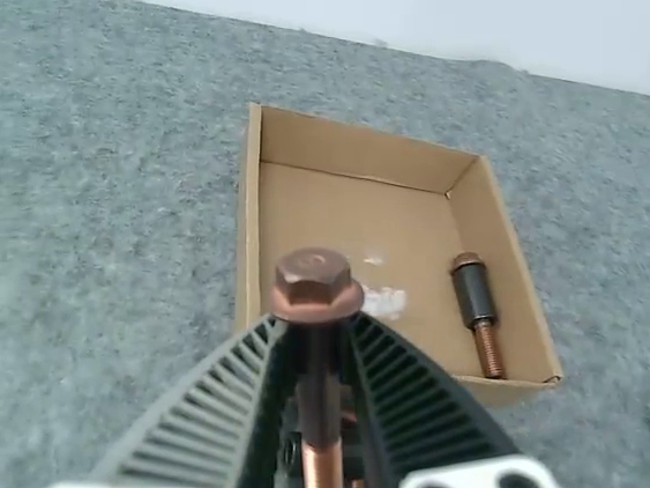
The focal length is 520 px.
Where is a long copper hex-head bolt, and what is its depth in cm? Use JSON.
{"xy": [469, 272], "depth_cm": 32.5}
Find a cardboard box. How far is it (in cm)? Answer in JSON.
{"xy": [389, 200], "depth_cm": 36.5}
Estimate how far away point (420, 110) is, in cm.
45.9
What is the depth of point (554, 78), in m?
0.573
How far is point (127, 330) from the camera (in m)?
0.247
